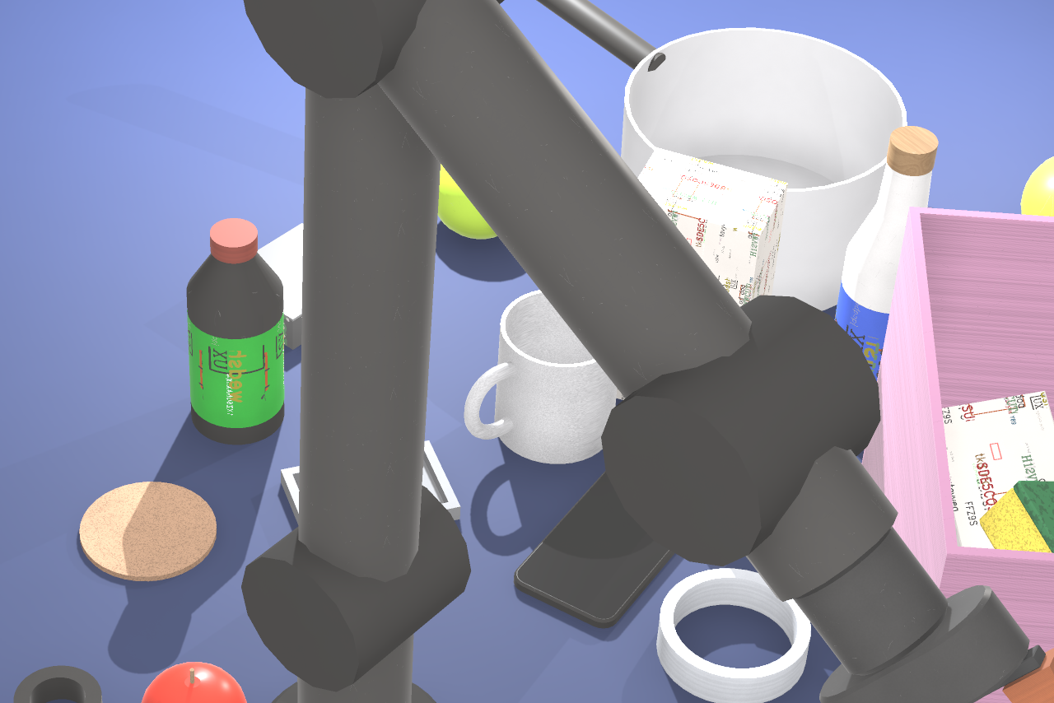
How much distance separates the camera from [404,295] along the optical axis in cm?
126.1

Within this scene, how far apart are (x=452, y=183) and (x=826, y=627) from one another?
2.609ft

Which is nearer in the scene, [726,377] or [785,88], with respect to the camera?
[726,377]

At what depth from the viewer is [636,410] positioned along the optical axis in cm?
111.8

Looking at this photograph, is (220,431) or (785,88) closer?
(220,431)

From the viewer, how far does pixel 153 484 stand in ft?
5.58

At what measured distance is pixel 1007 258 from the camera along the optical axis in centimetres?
162.5

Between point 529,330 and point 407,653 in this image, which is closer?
point 407,653

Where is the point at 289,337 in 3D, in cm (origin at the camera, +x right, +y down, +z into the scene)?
(-16.3, -0.9, 181.0)

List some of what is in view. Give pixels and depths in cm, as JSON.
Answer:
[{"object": "coaster", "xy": [147, 531], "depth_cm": 166.8}, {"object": "bottle", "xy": [235, 339], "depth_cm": 168.0}]

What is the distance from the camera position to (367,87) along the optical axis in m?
1.15

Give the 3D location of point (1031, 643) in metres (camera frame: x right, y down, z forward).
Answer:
(0.271, 0.157, 1.423)

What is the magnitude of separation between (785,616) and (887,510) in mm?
498

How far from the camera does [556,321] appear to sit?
176.2 centimetres

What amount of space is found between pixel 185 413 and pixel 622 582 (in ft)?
1.06

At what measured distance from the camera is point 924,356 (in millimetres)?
1508

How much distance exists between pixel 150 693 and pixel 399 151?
0.45 meters

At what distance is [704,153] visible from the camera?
6.573 feet
